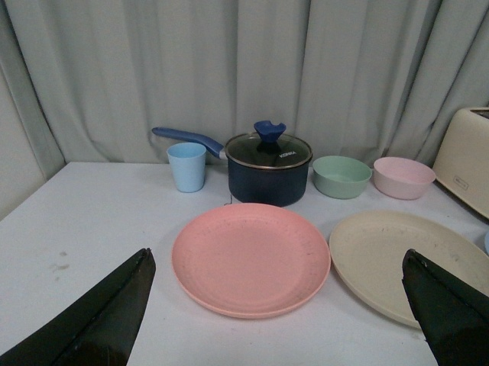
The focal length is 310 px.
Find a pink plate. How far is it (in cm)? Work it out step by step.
Pixel: (250, 258)
Opposite edges: (171, 261), (330, 261)
Size in the image = 330 - 171 = 159 px
Real size: about 21.9 cm
Depth = focal length * real size / size in the image = 310 * 21.9 / 159 = 42.7 cm
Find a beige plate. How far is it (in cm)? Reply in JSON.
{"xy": [397, 255], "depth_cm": 46.3}
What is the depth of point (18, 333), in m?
0.356
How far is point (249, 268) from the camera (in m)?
0.444
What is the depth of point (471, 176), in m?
0.576
